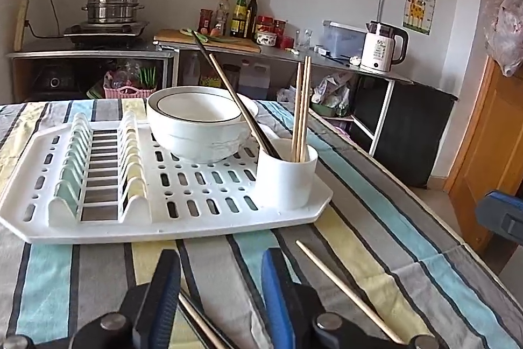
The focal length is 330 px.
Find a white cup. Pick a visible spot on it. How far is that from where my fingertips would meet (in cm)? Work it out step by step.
Where the fingertips would meet: at (218, 259), depth ≈ 13.1 cm
White cup: at (284, 182), depth ≈ 35.7 cm
Forward = object depth - fingertip depth = 35.7 - 13.1 = 22.6 cm
Right of the fingertips ≈ 7.2 cm
Down from the fingertips ≈ -2.4 cm
Total distance = sqrt(forward^2 + right^2 + down^2) = sqrt(22.6^2 + 7.2^2 + (-2.4)^2) = 23.8 cm
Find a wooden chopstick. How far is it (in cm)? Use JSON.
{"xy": [368, 311], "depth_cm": 26.0}
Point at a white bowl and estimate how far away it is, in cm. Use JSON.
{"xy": [198, 124], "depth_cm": 38.8}
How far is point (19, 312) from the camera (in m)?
0.217
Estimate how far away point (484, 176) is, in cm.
143.3
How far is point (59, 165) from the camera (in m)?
0.403
